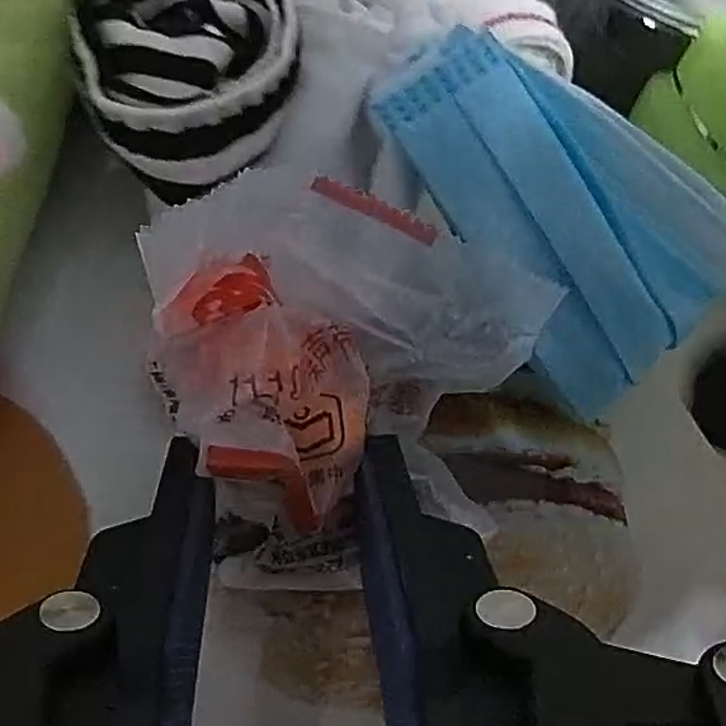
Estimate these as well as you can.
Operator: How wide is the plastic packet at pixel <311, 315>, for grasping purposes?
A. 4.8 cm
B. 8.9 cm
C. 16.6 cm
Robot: A. 4.8 cm
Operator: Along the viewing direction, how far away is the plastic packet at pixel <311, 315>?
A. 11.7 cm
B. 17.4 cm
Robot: A. 11.7 cm
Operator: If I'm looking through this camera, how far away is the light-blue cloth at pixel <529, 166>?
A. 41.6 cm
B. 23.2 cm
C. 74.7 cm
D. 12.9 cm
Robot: D. 12.9 cm
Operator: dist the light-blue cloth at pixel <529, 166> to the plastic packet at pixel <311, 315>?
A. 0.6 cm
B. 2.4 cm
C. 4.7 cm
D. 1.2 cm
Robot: C. 4.7 cm
